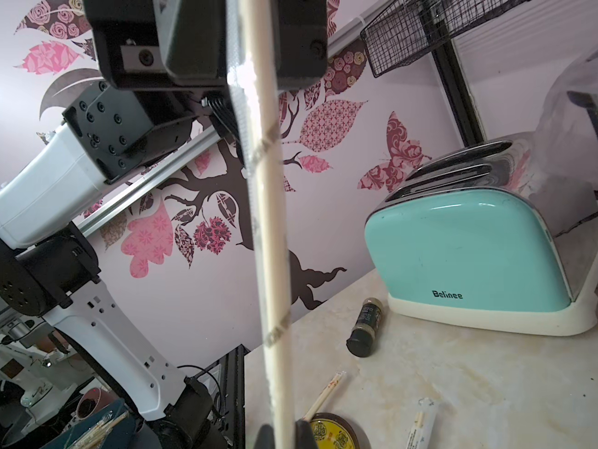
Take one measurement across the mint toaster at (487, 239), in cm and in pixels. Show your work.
Actual span ≈ 24.8 cm
Endpoints: (458, 151), (517, 332)
Apparent span = √((517 - 458)² + (332 - 151)²) = 190 px
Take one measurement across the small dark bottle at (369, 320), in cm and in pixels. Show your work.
Actual span ≈ 11.2 cm
Endpoints: (355, 355), (378, 300)
Apparent span = √((378 - 355)² + (355 - 300)²) = 60 px
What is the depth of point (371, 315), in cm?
55.9
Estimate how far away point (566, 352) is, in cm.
35.4
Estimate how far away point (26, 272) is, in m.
0.335
